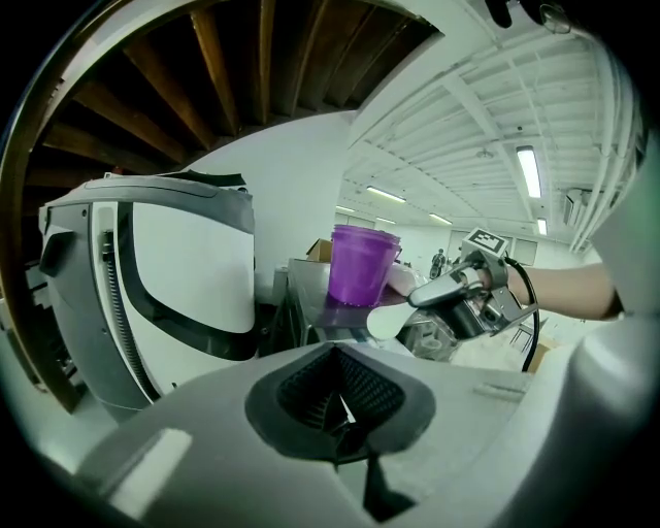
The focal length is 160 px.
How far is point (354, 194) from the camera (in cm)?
407.6
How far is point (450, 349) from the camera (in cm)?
38.0
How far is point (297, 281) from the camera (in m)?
0.42
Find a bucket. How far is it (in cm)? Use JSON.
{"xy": [365, 254], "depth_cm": 30.8}
